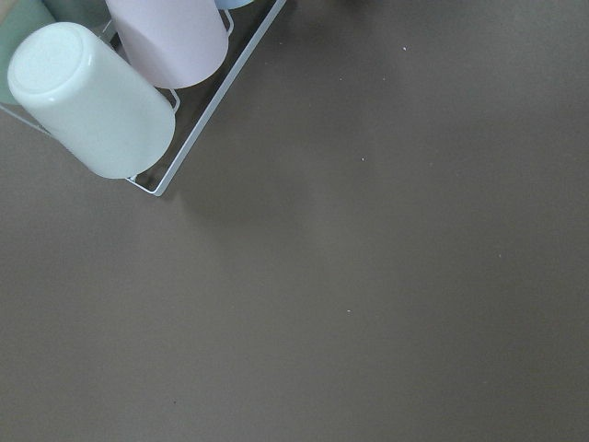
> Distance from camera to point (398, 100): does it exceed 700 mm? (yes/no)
No.
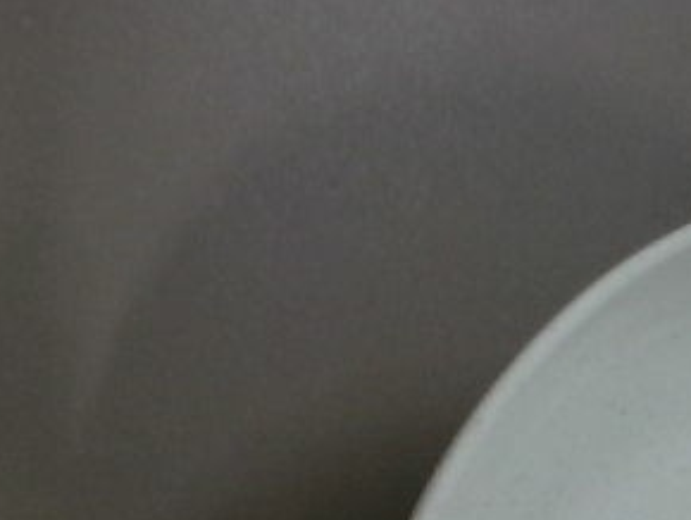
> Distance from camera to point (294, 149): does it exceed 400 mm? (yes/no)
No.
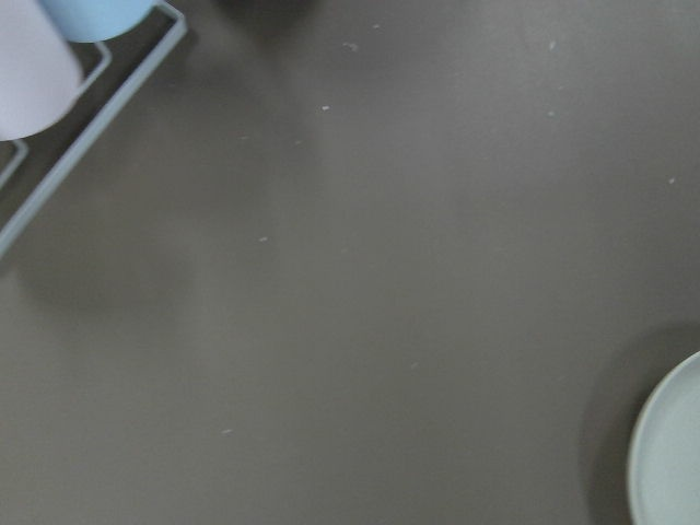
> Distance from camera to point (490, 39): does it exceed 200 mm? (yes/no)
Yes.
